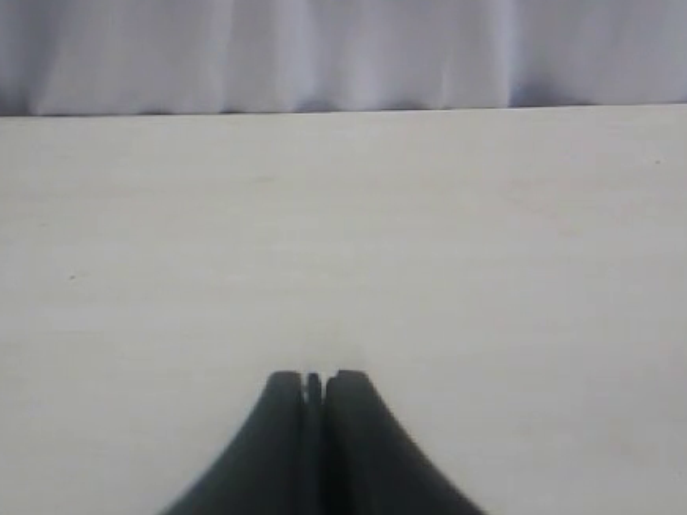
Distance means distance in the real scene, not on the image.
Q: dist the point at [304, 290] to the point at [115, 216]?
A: About 15.6 centimeters
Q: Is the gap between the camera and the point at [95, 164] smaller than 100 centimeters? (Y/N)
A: Y
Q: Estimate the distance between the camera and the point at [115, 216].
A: About 52.9 centimeters
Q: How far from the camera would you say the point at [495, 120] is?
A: About 67.2 centimeters
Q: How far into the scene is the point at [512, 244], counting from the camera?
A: About 50.8 centimeters
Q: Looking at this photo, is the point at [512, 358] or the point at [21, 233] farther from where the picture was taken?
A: The point at [21, 233]
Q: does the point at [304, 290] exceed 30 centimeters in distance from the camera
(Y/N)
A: Y
